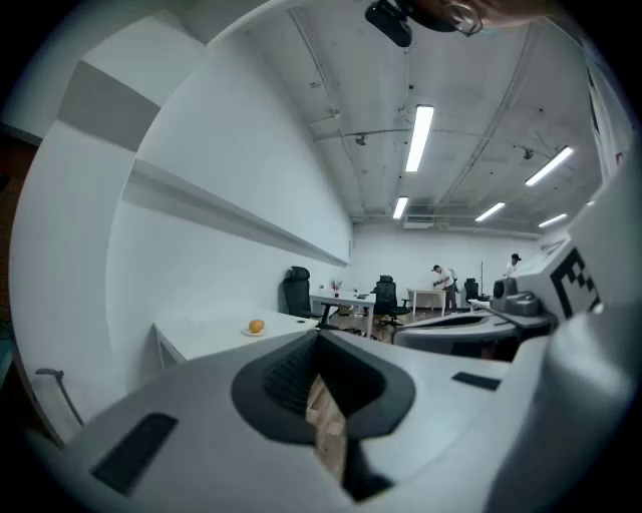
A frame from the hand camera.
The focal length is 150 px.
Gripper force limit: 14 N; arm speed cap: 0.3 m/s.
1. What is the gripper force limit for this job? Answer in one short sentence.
The gripper force limit is 14 N.
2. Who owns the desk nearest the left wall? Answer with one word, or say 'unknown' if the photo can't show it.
Unknown
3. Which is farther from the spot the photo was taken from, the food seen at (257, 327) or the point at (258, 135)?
point at (258, 135)
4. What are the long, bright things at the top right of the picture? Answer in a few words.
Ceiling lights
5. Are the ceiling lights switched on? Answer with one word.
Yes
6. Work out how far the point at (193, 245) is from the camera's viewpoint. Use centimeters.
71.7
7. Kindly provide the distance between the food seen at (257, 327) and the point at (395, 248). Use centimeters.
509.6
